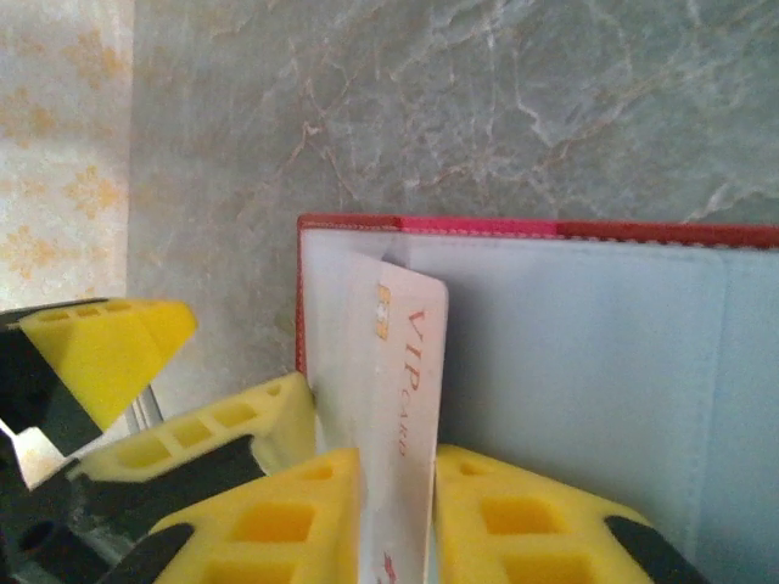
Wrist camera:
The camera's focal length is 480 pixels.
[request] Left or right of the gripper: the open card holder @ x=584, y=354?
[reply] right
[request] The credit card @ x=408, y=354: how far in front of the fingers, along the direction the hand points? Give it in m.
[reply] about 0.008 m
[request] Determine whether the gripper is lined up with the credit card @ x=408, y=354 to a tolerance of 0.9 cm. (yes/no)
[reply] no
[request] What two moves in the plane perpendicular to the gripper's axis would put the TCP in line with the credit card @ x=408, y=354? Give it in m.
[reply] right: 0.002 m / up: 0.021 m
